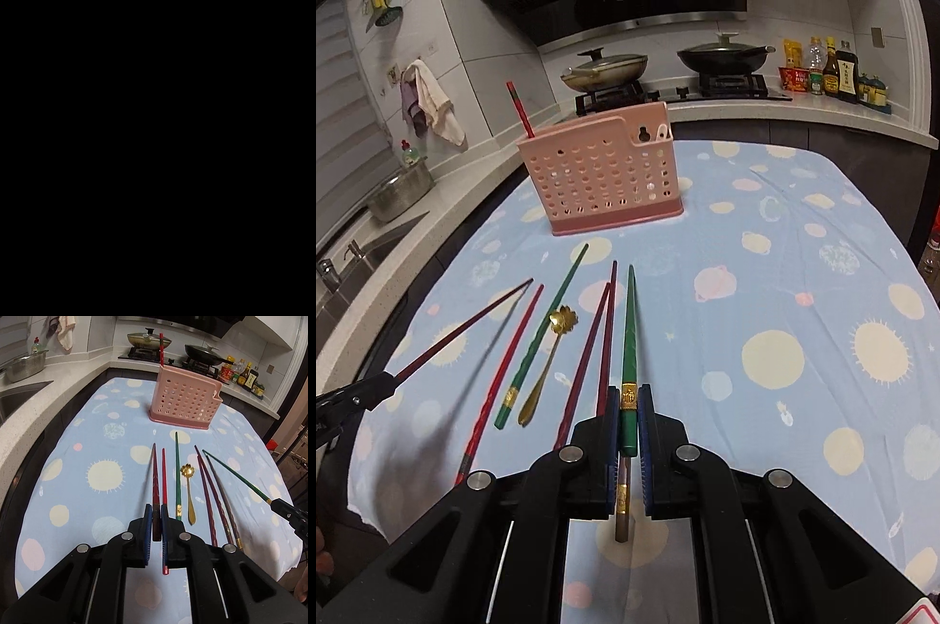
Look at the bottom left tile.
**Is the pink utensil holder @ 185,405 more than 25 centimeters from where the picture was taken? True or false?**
True.

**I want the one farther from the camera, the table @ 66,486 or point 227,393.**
Point 227,393.

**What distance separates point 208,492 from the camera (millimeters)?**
Around 261 millimeters.

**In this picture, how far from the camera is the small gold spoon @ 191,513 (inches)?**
Around 8.9 inches.

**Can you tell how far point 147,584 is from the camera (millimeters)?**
Around 146 millimeters.

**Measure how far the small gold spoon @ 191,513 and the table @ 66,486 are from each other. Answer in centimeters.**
Around 21.0 centimeters.

